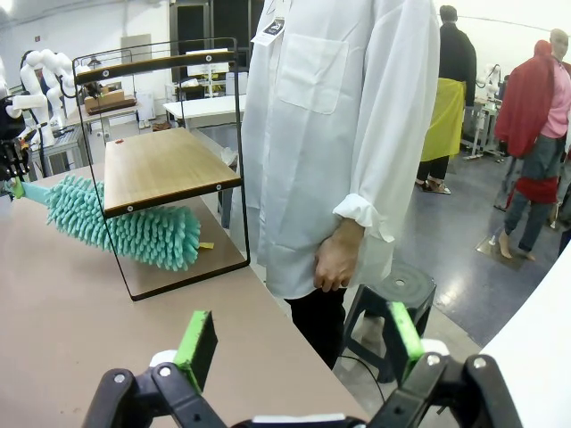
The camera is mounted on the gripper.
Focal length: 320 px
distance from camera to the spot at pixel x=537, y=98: 1.37 m
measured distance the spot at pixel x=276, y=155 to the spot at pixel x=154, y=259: 0.31 m
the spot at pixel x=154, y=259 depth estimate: 0.48 m
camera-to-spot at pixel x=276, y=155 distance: 0.63 m
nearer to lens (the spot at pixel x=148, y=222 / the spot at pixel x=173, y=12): the spot at pixel x=148, y=222
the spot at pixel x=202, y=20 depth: 5.75 m
